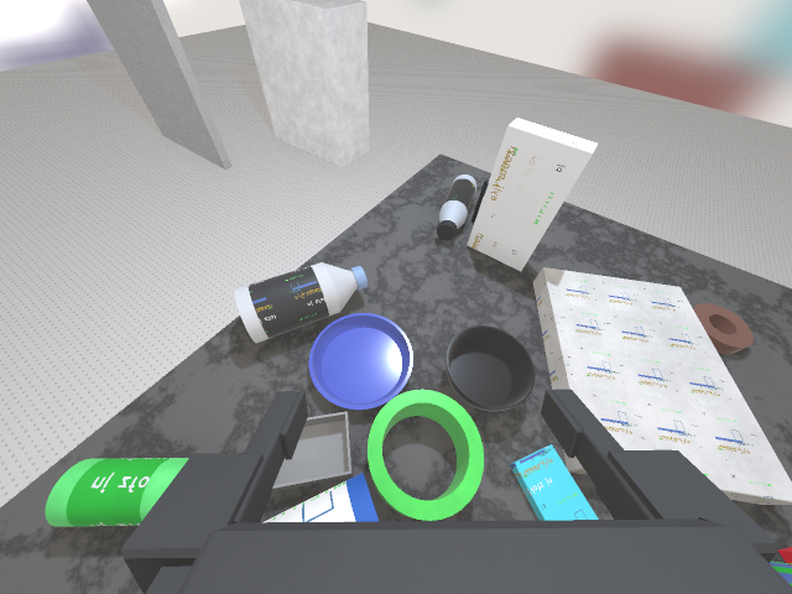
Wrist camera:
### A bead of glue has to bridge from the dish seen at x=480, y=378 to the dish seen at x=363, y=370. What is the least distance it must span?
3.6 centimeters

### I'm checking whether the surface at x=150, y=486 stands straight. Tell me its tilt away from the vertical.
88°

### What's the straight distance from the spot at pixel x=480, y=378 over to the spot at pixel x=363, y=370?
13.7 centimeters

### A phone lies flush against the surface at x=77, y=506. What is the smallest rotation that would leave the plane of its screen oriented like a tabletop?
29°

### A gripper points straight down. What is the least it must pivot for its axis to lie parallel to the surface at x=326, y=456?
90°

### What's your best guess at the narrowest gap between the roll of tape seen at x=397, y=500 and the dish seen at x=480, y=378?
1.4 centimeters

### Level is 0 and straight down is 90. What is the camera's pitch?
53°

